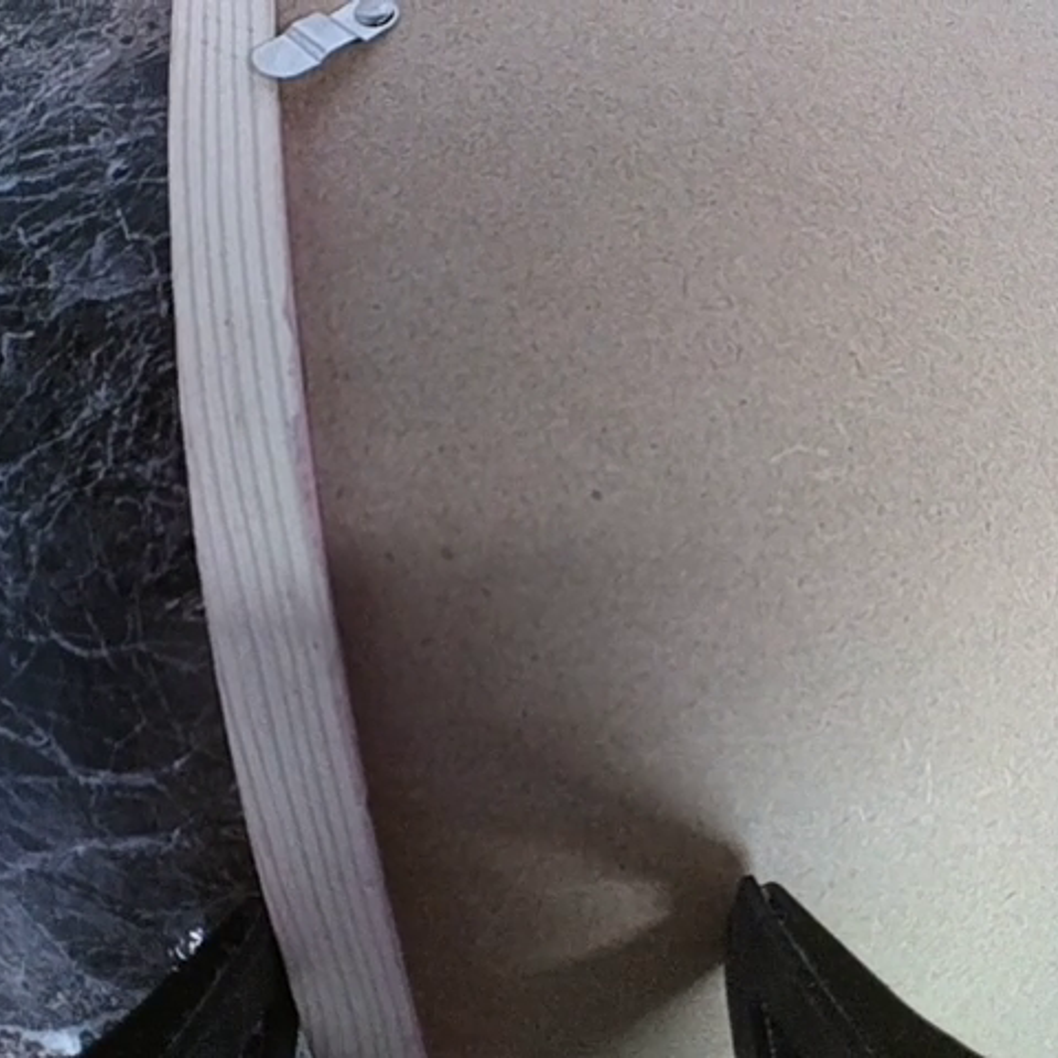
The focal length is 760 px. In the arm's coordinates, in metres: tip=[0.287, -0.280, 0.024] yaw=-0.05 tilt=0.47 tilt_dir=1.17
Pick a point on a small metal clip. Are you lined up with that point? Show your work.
Small metal clip: at (311, 38)
Where the gripper would land: (511, 925)
Error right in the image ≈ -0.027 m
Error up in the image ≈ 0.125 m
Image right, in the arm's axes = (cos(yaw), sin(yaw)) = (cos(-0.05), sin(-0.05)) = (0.999, -0.050)
Image up, in the arm's axes = (-sin(yaw), cos(yaw)) = (0.050, 0.999)
Move = error right · image right + error up · image up = -0.027 · (0.999, -0.050) + 0.125 · (0.050, 0.999) = (-0.021, 0.126) m
New position = tip + move = (0.287, -0.280) + (-0.021, 0.126) = (0.266, -0.154) m
Length of the move = √((-0.021)² + 0.126²) = 0.128 m
Lined up (within 0.02 m)? 0.128 ≥ 0.02, so no
